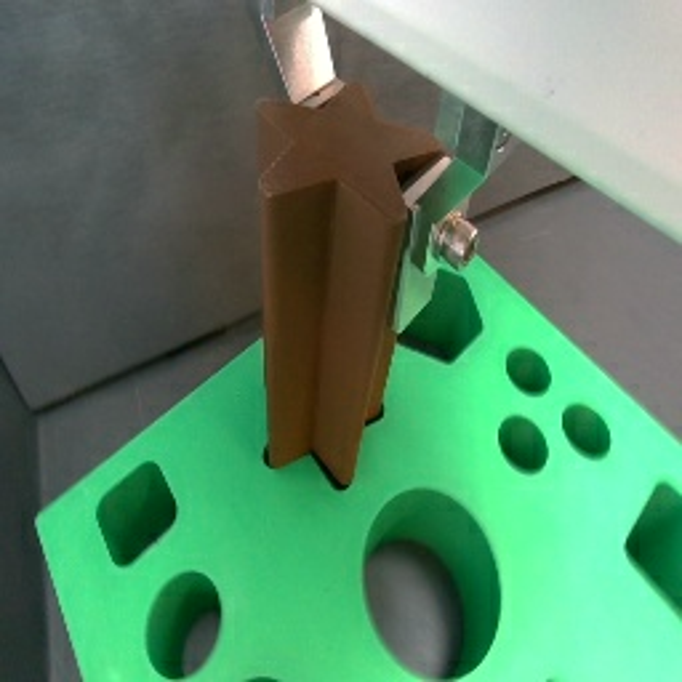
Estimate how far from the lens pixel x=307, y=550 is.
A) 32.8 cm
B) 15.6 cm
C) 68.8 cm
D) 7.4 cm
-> B)
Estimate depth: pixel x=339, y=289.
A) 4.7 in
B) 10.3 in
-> A)
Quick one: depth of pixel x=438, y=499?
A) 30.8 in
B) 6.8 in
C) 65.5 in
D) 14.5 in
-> B)
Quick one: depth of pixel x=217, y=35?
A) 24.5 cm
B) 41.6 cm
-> A)
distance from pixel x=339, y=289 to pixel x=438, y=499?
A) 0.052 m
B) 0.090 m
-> B)
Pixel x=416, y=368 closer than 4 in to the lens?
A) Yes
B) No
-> B)
